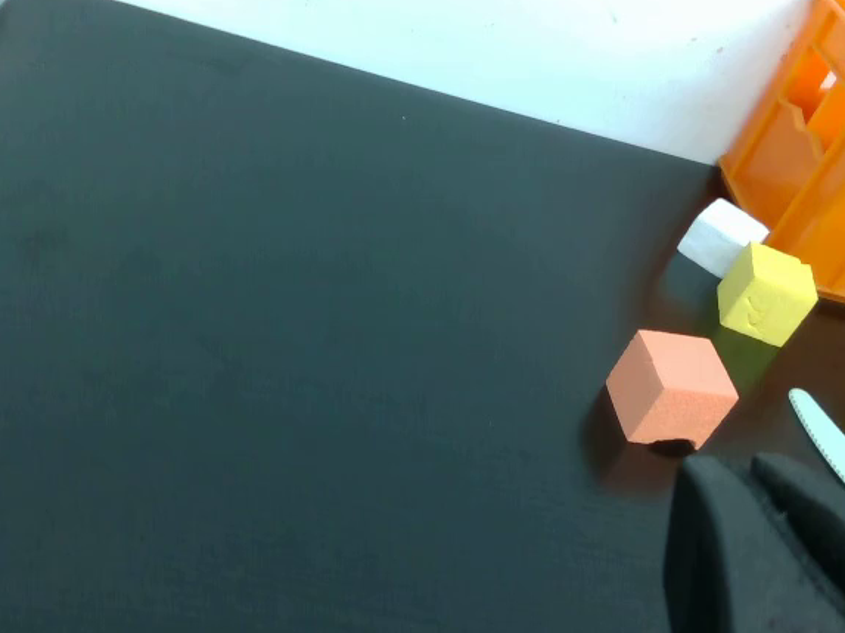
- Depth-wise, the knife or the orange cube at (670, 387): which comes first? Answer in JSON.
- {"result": "orange cube"}
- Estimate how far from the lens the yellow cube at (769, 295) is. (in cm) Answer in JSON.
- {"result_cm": 48.7}
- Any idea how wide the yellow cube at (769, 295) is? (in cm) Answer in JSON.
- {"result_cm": 4.8}
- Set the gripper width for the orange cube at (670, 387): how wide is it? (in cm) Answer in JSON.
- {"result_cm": 6.0}
